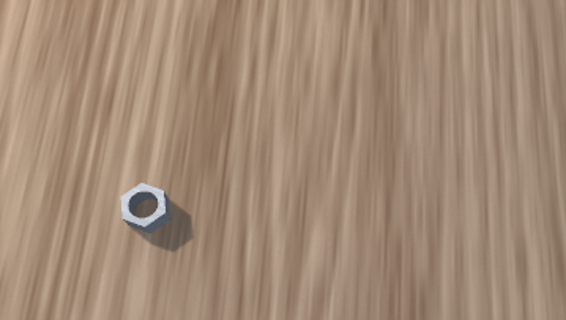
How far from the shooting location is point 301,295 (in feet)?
0.623

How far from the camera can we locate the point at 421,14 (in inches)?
9.17

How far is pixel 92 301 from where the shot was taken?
0.194 meters

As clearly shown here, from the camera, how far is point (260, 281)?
193 mm

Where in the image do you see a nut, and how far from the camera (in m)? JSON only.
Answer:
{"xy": [136, 199], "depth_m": 0.204}
